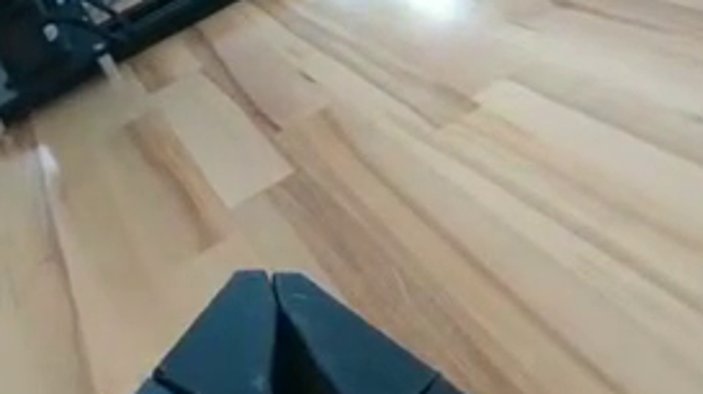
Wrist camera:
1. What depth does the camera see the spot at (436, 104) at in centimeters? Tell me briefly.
Somewhere near 46.5 cm.
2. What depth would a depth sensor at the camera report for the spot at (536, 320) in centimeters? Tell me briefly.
Estimated at 31.6 cm.
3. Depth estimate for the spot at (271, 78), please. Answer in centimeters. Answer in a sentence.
I'd say 56.2 cm.
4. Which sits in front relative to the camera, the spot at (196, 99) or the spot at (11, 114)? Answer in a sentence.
That's the spot at (196, 99).
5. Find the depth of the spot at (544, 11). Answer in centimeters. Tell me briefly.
Estimated at 51.0 cm.
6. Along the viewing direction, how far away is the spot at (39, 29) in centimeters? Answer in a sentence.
That's 66.5 cm.
